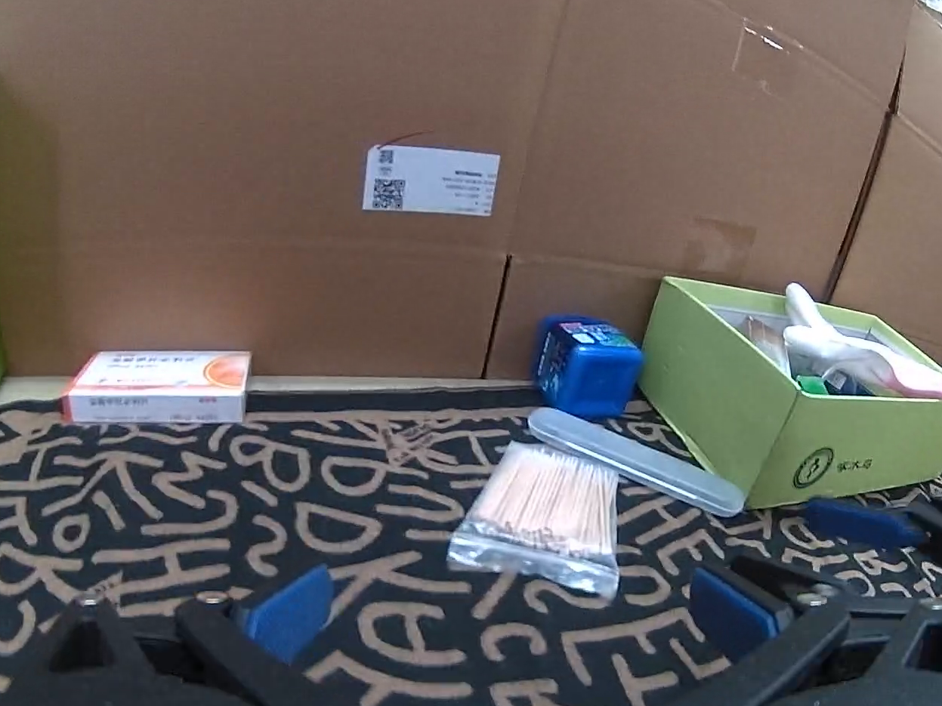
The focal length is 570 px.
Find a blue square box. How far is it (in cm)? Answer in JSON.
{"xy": [587, 365], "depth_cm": 35.8}
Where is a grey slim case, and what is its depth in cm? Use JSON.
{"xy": [632, 460], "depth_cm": 32.8}
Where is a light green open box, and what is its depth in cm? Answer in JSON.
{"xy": [847, 445], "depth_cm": 31.9}
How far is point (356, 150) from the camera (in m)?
0.285
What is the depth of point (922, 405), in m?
0.321
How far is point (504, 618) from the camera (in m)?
0.225
